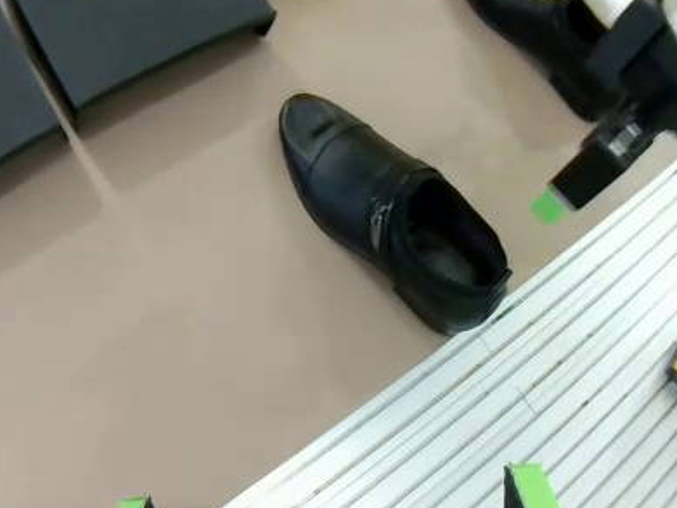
Q1. Considering the gripper fingers open to 140 mm, is the shoe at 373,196 narrow enough to fit between them? Return a boolean.
A1. true

Q2. For reaching the shoe, does the white ribbed base plate at 392,500 go up or down in the picture?
A2. up

